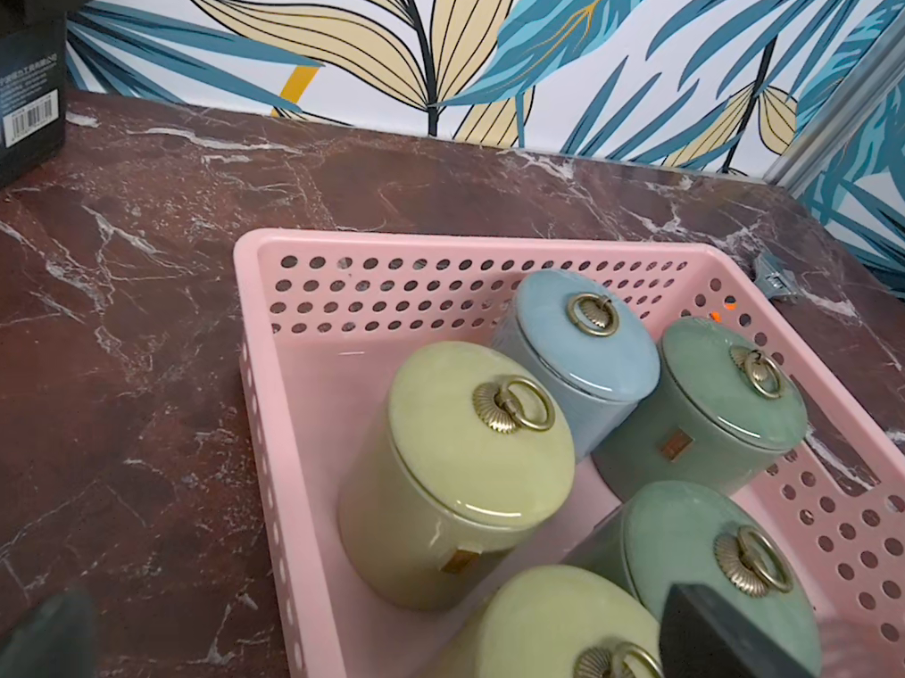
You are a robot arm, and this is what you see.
To bring the yellow-green canister @ (458, 480) horizontally closer to the olive-green tea canister @ (677, 535), is moving it leftward in the image the wrong way?
yes
For a person facing the camera, which one is on their left, the olive-green tea canister @ (677, 535) or the yellow-green canister @ (458, 480)?
the olive-green tea canister
